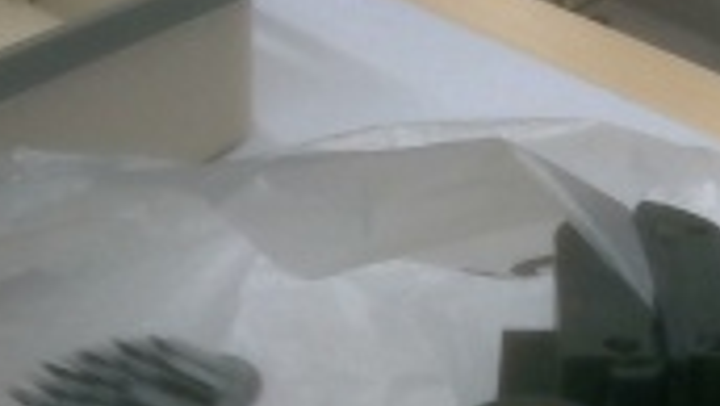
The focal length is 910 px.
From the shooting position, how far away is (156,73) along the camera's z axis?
360mm

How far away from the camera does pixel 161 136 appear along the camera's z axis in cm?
38.3

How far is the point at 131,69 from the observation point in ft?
1.14

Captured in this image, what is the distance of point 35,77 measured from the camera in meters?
0.32

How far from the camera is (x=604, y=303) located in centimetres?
8.7

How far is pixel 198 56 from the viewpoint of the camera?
1.225 feet

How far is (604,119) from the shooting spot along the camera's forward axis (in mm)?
448
